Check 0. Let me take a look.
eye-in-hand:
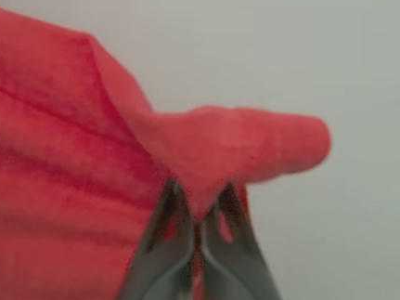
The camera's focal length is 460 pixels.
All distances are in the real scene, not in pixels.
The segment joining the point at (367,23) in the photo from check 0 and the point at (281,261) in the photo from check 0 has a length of 15.8 cm.
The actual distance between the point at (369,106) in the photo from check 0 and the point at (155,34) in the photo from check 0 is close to 12.1 cm.
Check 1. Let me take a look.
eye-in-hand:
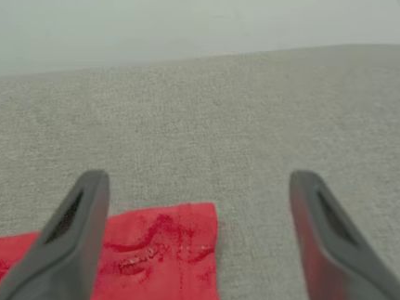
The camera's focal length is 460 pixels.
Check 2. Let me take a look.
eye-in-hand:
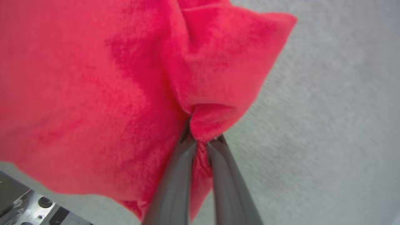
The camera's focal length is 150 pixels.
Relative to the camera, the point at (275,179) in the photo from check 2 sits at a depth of 13.6 cm.
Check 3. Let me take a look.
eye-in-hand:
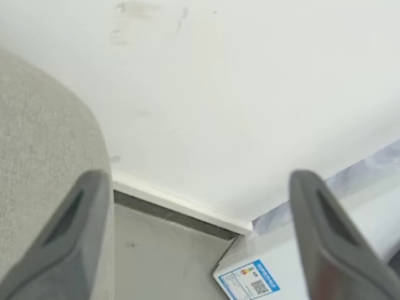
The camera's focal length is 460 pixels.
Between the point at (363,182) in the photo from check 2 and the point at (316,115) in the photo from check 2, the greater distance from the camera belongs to the point at (363,182) in the photo from check 2.
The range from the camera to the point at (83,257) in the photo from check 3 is 8.4 cm.
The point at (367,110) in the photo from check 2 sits 14.6 cm from the camera.
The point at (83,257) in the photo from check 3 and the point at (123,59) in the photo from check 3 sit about 51.6 cm from each other.
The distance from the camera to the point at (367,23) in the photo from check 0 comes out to 22.7 cm.
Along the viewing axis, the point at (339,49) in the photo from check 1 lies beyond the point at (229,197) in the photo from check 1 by 18.6 cm.
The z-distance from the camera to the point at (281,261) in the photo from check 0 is 30.1 cm.
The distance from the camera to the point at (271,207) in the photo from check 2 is 14.2 cm.
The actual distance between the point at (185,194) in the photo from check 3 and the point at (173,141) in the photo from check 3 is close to 13.5 cm.
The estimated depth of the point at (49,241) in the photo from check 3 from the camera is 8.6 cm.
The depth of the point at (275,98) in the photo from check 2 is 11.9 cm.
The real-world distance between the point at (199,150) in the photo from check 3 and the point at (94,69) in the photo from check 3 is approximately 21.5 cm.
